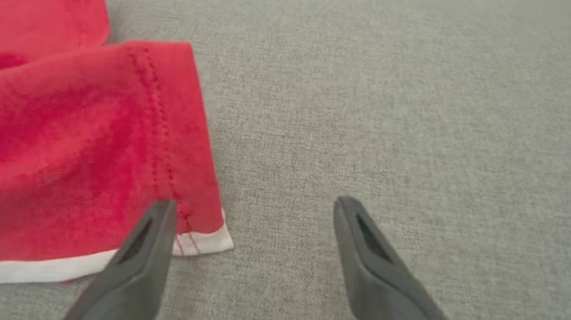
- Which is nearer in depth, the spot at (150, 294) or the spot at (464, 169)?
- The spot at (150, 294).
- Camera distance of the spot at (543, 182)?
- ~0.170 m.
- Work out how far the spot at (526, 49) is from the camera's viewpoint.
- ~0.259 m.
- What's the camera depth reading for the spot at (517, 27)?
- ~0.286 m.
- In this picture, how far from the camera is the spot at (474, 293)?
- ~0.130 m.
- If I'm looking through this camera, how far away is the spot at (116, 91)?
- ~0.122 m.
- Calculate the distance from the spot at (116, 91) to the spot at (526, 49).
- ~0.249 m.
